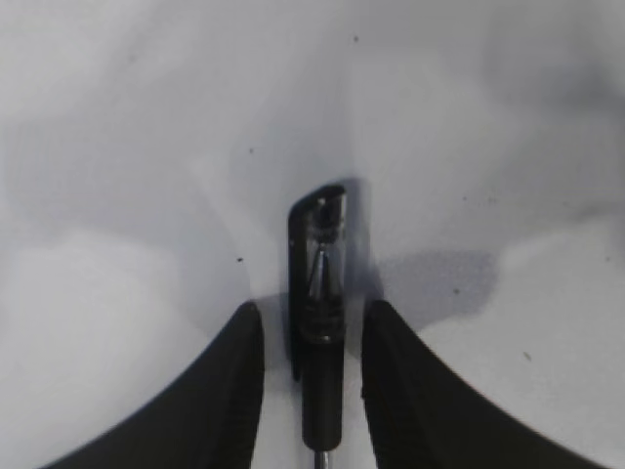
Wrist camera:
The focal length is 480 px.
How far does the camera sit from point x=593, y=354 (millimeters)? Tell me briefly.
In this image, the depth of point x=593, y=354 is roughly 126 millimeters.

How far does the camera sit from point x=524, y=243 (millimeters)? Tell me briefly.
In this image, the depth of point x=524, y=243 is roughly 116 millimeters.

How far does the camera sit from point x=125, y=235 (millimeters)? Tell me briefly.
In this image, the depth of point x=125, y=235 is roughly 114 millimeters.

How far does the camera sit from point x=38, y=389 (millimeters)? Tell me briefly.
In this image, the depth of point x=38, y=389 is roughly 127 millimeters.

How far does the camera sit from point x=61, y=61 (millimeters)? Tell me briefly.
In this image, the depth of point x=61, y=61 is roughly 101 millimeters.

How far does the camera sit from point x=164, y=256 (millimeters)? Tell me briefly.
In this image, the depth of point x=164, y=256 is roughly 115 millimeters.

